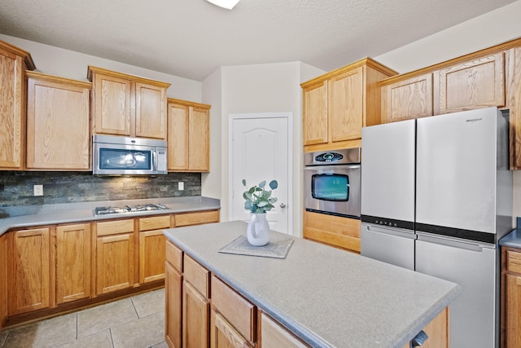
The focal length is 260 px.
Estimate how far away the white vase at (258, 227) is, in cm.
148.9
